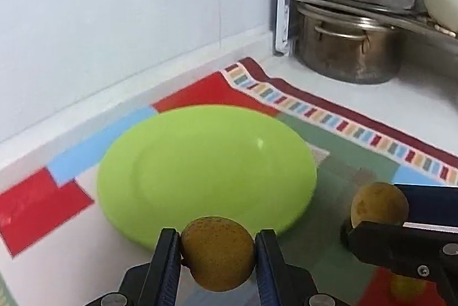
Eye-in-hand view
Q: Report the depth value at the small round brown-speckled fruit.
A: 10.6 cm
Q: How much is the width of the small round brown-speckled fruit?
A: 2.4 cm
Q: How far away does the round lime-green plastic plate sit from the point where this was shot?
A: 34.8 cm
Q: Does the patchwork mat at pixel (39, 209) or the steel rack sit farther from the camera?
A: the steel rack
